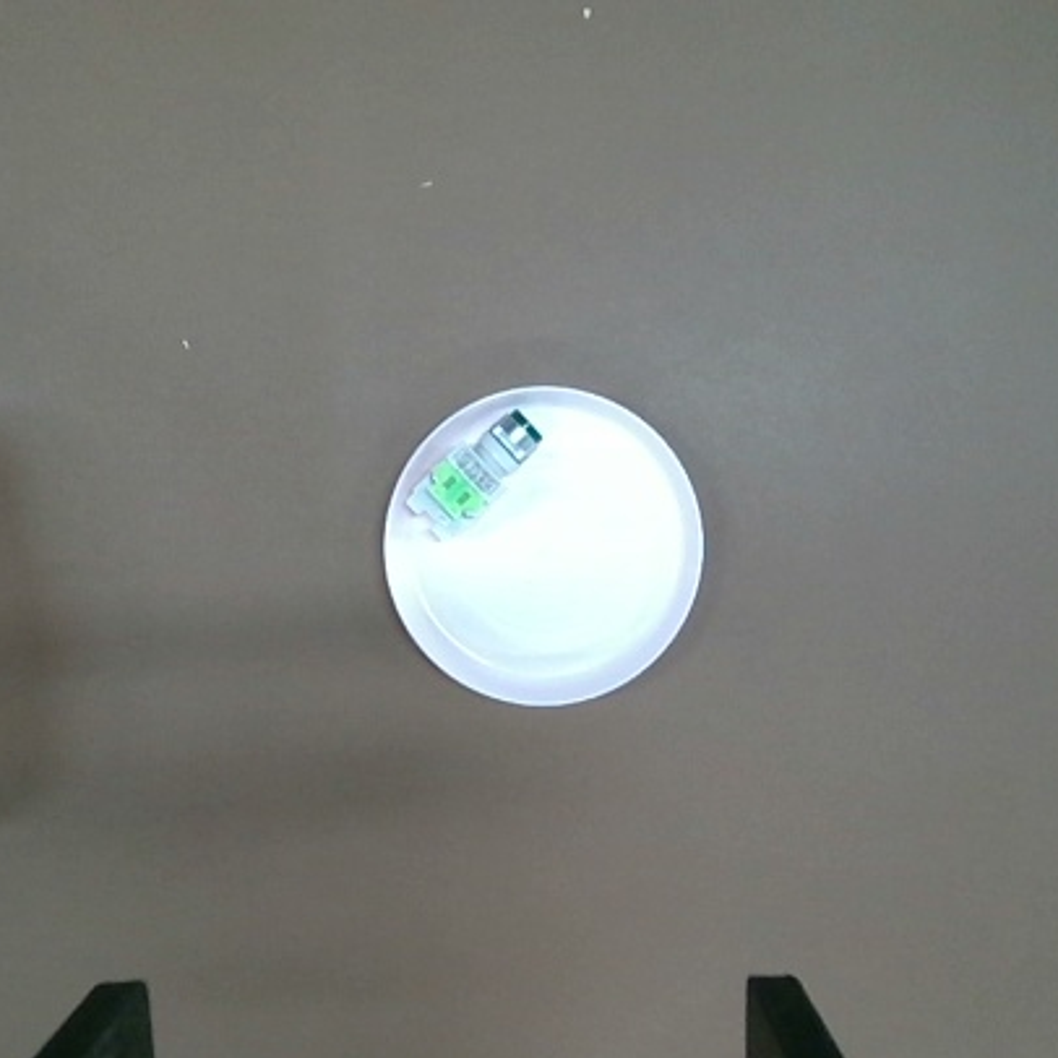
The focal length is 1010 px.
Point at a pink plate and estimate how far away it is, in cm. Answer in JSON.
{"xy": [577, 613], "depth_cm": 60.3}
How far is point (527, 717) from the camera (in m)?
0.615
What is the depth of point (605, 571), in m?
0.600
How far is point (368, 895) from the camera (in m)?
0.632
